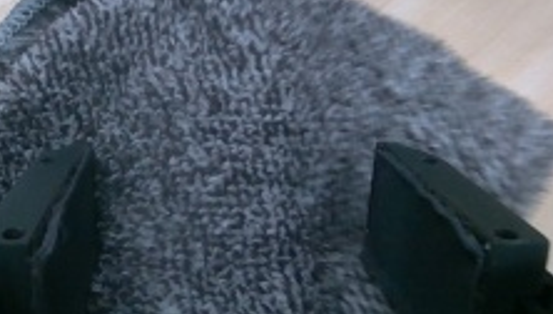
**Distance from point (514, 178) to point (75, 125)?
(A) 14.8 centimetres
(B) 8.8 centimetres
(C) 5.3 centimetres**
B

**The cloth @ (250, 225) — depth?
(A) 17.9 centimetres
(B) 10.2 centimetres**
B

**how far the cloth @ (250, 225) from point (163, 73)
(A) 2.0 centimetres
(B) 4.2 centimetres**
B

